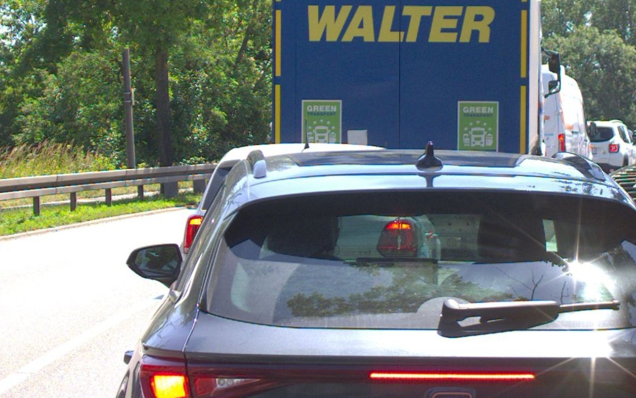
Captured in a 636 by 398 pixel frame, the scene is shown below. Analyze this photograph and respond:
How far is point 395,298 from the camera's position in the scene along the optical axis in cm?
475

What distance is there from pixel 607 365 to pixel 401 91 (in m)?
14.8

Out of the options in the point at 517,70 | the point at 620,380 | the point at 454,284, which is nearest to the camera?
the point at 620,380

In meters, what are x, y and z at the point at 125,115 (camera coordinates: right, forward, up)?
(-5.27, 53.38, 2.28)

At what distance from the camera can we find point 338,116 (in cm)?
1948

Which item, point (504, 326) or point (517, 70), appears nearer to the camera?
point (504, 326)

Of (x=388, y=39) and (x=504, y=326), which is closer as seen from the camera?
(x=504, y=326)

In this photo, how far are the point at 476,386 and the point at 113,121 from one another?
161ft

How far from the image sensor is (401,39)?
1937cm

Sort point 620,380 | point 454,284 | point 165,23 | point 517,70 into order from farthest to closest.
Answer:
1. point 165,23
2. point 517,70
3. point 454,284
4. point 620,380

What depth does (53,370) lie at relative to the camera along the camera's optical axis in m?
12.6

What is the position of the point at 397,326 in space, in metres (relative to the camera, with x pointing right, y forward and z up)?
(0.19, 4.62, -0.30)

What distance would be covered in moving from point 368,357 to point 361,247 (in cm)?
42

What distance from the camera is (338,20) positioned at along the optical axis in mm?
19432

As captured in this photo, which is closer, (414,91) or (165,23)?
(414,91)

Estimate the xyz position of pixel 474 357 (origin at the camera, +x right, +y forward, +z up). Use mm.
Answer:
(360, 4514, -360)

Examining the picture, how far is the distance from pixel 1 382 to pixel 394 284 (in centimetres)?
734

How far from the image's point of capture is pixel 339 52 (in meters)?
19.4

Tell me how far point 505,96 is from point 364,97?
54.6 inches

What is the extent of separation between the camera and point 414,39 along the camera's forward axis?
63.5 ft

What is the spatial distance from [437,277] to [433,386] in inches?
19.3

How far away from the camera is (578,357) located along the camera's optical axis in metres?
4.56

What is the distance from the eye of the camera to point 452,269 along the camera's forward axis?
480 centimetres
